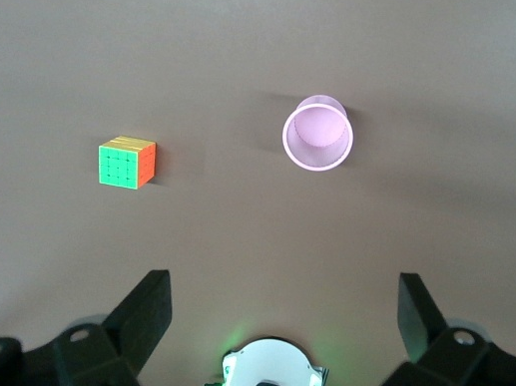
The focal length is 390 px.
Q: Q: how far are the fingertips from the pink cup seen at (317, 134)?
A. 17 inches B. 6 inches C. 10 inches
A: A
